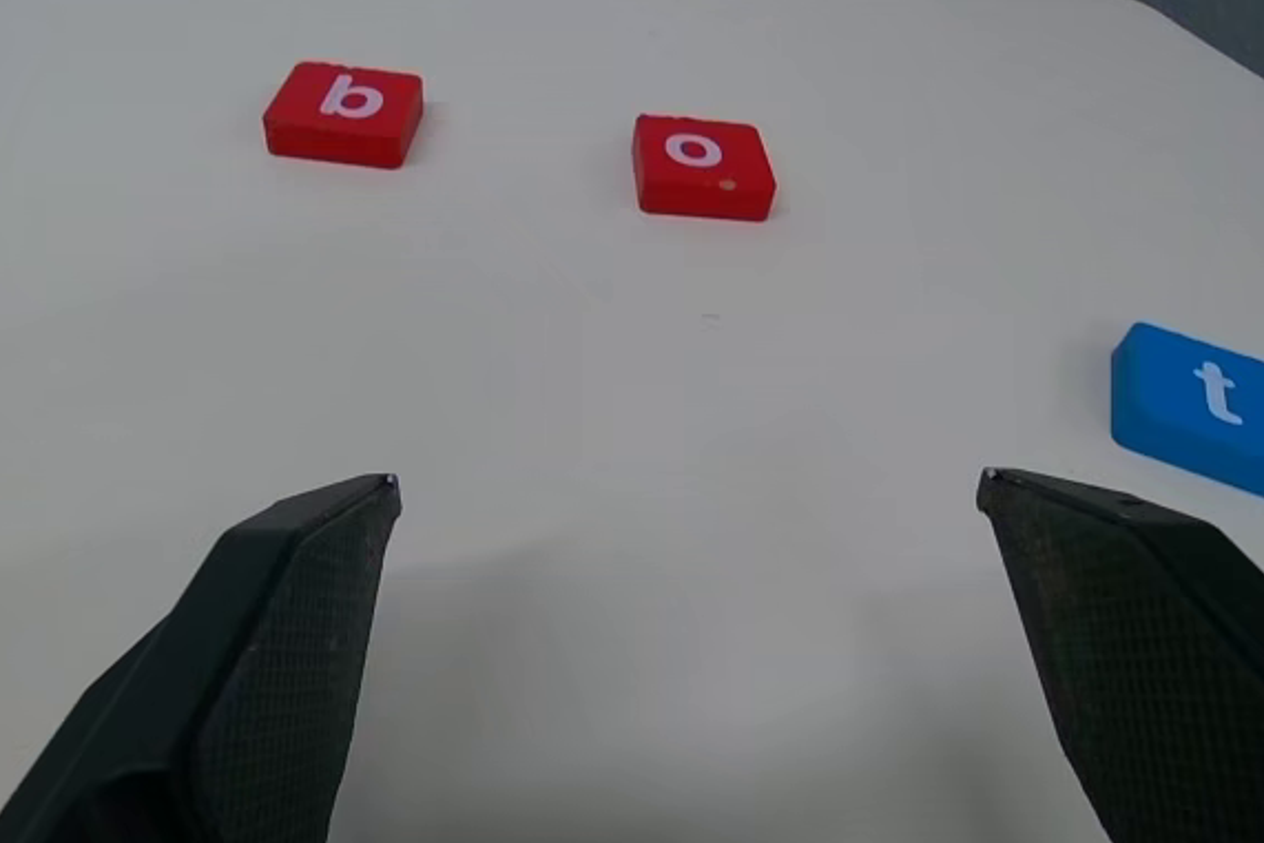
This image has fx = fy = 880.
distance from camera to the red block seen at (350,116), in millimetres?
Approximately 207 mm.
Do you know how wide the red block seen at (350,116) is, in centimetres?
The red block seen at (350,116): about 3.4 cm.
